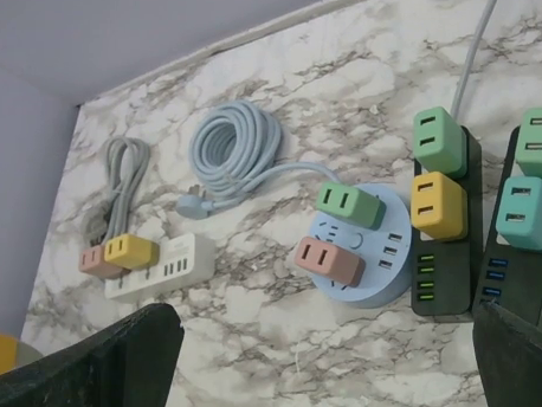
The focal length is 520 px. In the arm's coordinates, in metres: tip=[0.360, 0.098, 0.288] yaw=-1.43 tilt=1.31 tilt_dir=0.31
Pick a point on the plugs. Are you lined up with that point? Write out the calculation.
Plugs: pixel (438, 141)
Going straight down, the gripper lands at: (540, 398)
Gap right in the image ≈ -0.028 m
Gap up in the image ≈ 0.176 m
Image right, in the arm's axes = (cos(yaw), sin(yaw)) = (cos(-1.43), sin(-1.43)) = (0.140, -0.990)
Image up, in the arm's axes = (-sin(yaw), cos(yaw)) = (0.990, 0.140)
Move = gap right * image right + gap up * image up = -0.028 * (0.140, -0.990) + 0.176 * (0.990, 0.140) = (0.170, 0.052) m
New position = tip + move = (0.360, 0.098) + (0.170, 0.052) = (0.530, 0.150) m
Distance to move = sqrt(0.170^2 + 0.052^2) = 0.178 m
Lined up (within 0.02 m)? 0.178 >= 0.02, so no
